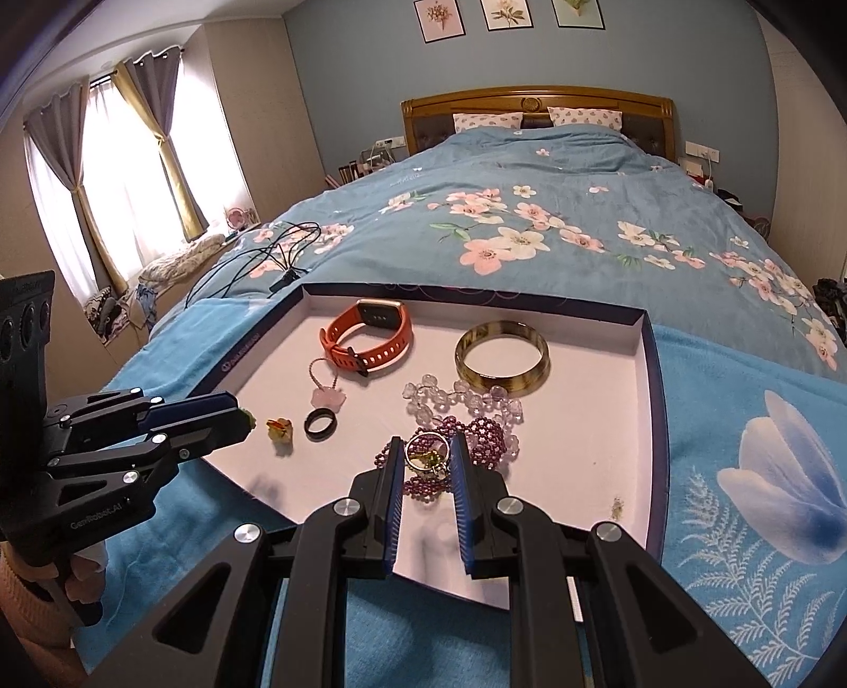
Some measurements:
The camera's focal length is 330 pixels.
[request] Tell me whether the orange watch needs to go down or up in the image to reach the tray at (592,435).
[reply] down
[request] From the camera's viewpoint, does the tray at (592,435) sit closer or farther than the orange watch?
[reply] closer
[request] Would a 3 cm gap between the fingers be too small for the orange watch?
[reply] yes
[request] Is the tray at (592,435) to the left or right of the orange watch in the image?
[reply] right
